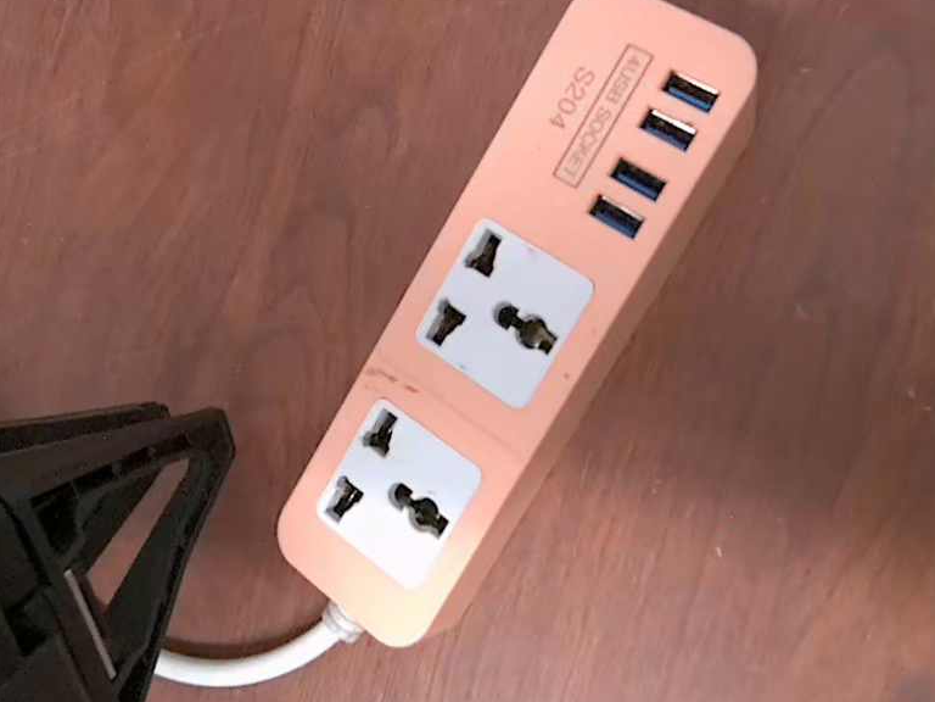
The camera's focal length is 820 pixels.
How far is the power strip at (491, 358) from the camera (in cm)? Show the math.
Physical size ≈ 16.3 cm
Edges: (345, 611), (692, 15)
Apparent size = √((692 − 345)² + (611 − 15)²) = 690 px
Distance = focal length × physical size ÷ apparent size = 820 × 16.3 ÷ 690 = 19.4 cm
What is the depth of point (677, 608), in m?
0.212
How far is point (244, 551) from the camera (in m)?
0.253
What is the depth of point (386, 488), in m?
0.210
